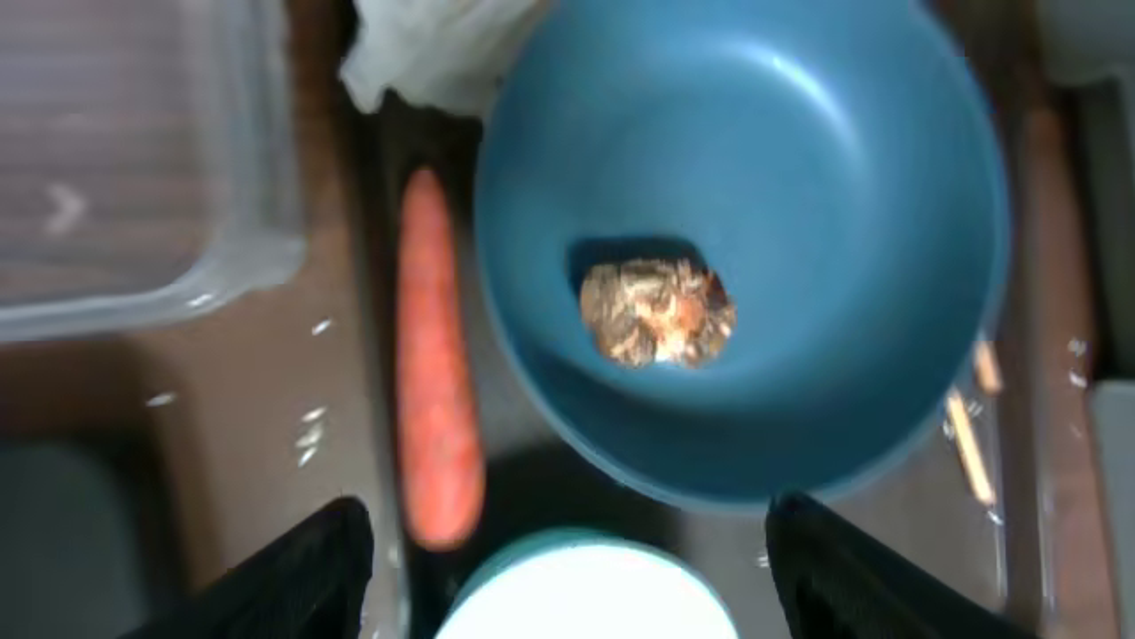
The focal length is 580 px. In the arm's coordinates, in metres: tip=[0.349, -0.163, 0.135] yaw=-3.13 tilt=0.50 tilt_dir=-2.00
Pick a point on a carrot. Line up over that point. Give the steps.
Carrot: pixel (438, 444)
Where the gripper would land: (489, 401)
Error right in the image ≈ -0.020 m
Error up in the image ≈ -0.011 m
Image right, in the arm's axes = (cos(yaw), sin(yaw)) = (cos(-3.13), sin(-3.13)) = (-1.000, -0.012)
Image up, in the arm's axes = (-sin(yaw), cos(yaw)) = (0.012, -1.000)
Move = error right × image right + error up × image up = -0.020 × (-1.000, -0.012) + (-0.011) × (0.012, -1.000) = (0.020, 0.011) m
Target = tip + move = (0.349, -0.163) + (0.020, 0.011) = (0.369, -0.152) m
Distance to move = √(0.020² + 0.011²) = 0.023 m
Lined up already (within 0.02 m)? 0.023 ≥ 0.02, so no
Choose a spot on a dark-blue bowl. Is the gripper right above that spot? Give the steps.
Dark-blue bowl: pixel (763, 130)
Where the gripper would land: (489, 401)
Error right in the image ≈ 0.113 m
Error up in the image ≈ 0.115 m
Image right, in the arm's axes = (cos(yaw), sin(yaw)) = (cos(-3.13), sin(-3.13)) = (-1.000, -0.012)
Image up, in the arm's axes = (-sin(yaw), cos(yaw)) = (0.012, -1.000)
Move = error right × image right + error up × image up = 0.113 × (-1.000, -0.012) + 0.115 × (0.012, -1.000) = (-0.112, -0.116) m
Target = tip + move = (0.349, -0.163) + (-0.112, -0.116) = (0.237, -0.279) m
Distance to move = √((-0.112)² + (-0.116)²) = 0.161 m
Lined up (within 0.02 m)? 0.161 ≥ 0.02, so no
